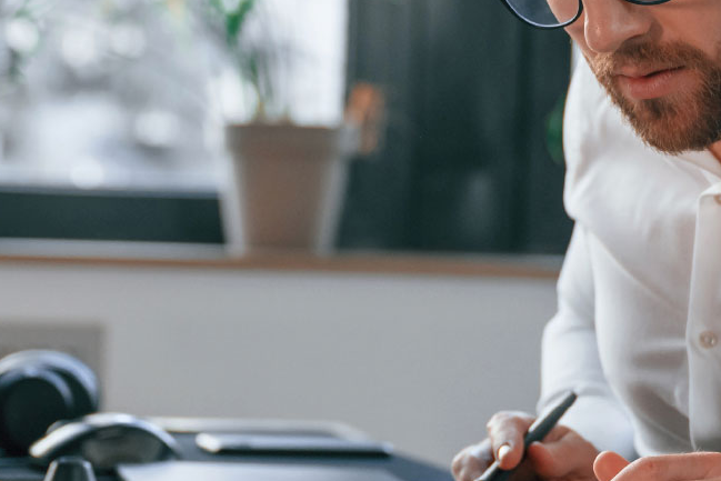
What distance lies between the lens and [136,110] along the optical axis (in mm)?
2672

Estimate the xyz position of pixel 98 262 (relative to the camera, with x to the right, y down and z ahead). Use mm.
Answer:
(-410, 34, 2365)

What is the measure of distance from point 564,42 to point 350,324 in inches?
26.5

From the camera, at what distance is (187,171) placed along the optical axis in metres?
2.71

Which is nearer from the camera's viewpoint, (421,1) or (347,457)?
(347,457)

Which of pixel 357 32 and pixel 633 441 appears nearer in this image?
pixel 633 441

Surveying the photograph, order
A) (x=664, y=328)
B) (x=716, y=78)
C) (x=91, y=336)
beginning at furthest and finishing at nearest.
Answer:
(x=91, y=336)
(x=664, y=328)
(x=716, y=78)

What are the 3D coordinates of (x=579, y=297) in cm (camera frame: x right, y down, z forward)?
(25, 6, 170)

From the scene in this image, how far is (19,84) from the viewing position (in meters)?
2.65

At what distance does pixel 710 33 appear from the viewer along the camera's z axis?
1.18 m

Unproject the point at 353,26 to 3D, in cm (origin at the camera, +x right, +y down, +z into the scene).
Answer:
(-1, -38, 268)

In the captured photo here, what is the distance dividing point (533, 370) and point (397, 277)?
0.27 m

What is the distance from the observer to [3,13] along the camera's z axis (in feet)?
8.49

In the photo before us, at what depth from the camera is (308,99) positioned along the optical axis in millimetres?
2712

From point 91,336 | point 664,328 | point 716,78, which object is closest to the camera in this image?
point 716,78

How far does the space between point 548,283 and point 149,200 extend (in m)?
0.75

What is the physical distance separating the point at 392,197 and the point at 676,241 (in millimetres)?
1357

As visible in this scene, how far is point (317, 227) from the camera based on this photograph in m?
2.48

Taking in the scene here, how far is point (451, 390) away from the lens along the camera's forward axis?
7.87ft

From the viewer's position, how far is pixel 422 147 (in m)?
2.70

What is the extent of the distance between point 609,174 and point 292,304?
96cm

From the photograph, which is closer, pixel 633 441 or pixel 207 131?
pixel 633 441

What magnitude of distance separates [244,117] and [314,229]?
217 mm
